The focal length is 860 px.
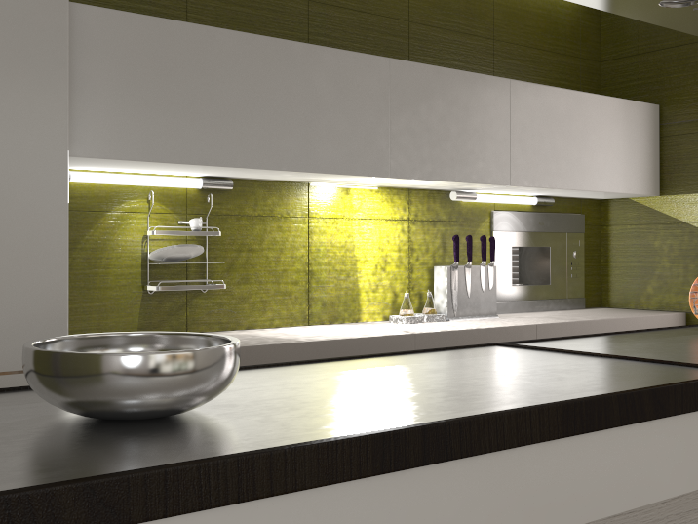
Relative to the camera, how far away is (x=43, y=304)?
2.19 metres

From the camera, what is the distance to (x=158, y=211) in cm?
290

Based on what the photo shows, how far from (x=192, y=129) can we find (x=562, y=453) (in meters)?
1.64

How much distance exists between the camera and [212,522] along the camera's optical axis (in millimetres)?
963

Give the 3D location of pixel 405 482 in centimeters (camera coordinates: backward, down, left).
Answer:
(-114, 29, -7)

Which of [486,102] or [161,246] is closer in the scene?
[161,246]

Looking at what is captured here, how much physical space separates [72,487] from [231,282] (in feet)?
7.32

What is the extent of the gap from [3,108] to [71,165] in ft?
1.60

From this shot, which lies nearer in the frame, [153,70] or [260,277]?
[153,70]

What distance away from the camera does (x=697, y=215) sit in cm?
404

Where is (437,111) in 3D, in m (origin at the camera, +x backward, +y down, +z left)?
(-3.25, -0.56, -0.33)

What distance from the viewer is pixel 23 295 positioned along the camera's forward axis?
2.15 m

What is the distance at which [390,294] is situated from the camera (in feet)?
11.7

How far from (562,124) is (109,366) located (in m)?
2.97

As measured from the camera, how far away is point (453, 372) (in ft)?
5.61

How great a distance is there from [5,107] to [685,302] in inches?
125

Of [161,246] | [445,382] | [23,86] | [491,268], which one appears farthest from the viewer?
[491,268]

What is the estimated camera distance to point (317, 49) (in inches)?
114

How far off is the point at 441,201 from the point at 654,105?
4.00ft

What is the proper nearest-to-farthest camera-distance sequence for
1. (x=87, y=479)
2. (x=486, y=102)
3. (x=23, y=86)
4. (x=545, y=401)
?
(x=87, y=479) → (x=545, y=401) → (x=23, y=86) → (x=486, y=102)

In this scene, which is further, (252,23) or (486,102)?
(486,102)

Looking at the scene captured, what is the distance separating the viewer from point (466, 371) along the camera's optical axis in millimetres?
1726

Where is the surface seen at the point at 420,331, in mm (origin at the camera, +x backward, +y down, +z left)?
(-3089, 245, -253)
